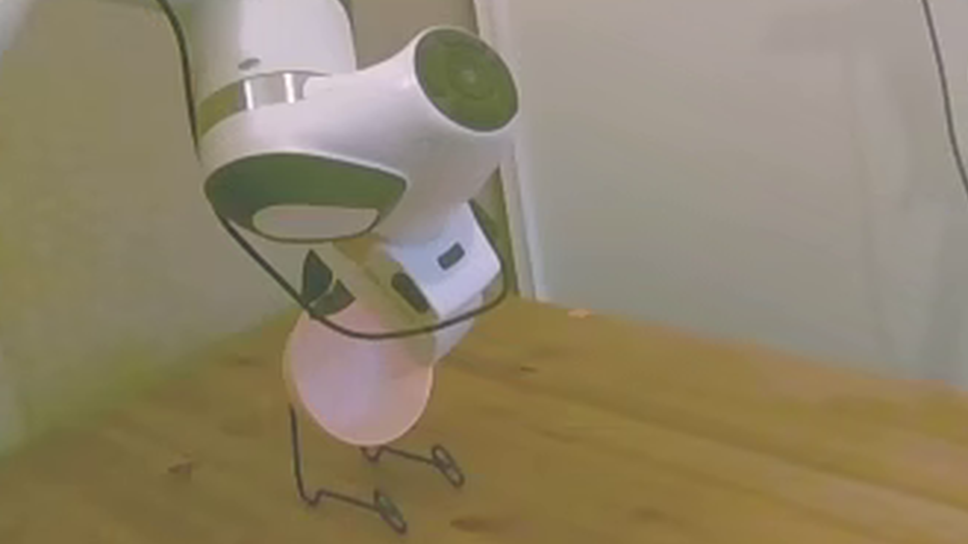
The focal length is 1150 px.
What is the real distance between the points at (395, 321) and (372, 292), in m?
0.026
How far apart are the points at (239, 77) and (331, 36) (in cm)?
6.0
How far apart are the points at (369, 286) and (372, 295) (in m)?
0.008
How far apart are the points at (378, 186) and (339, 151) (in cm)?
3.1
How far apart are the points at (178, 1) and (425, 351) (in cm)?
29.0
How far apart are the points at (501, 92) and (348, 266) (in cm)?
22.3
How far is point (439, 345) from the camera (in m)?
0.774
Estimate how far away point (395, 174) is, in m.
0.649
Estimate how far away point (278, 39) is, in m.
0.644
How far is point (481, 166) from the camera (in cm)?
66.8
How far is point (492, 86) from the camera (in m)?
0.654
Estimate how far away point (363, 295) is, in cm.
81.5
